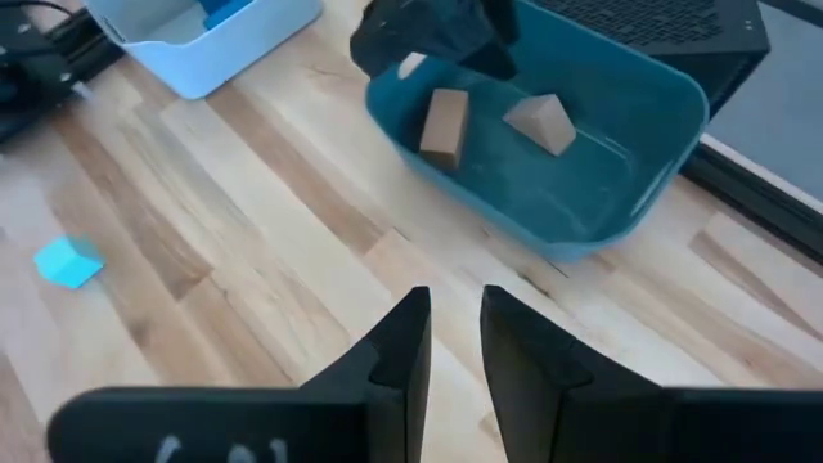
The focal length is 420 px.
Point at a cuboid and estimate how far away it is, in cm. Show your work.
Location: (448, 125)
Edge pixels: (423, 124), (464, 132)
Size in pixels = sqrt((464 - 423)^2 + (132 - 124)^2) = 42 px
Physical size ≈ 3.5 cm
Depth = focal length * physical size / size in pixels = 420 * 3.5 / 42 = 35.0 cm
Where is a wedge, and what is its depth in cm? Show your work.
Location: (540, 122)
Edge pixels: (522, 100), (568, 145)
Size in pixels = sqrt((568 - 522)^2 + (145 - 100)^2) = 64 px
Physical size ≈ 5.5 cm
Depth = focal length * physical size / size in pixels = 420 * 5.5 / 64 = 36.1 cm
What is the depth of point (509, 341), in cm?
7.8
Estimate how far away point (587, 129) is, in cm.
35.4
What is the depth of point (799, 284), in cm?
29.5
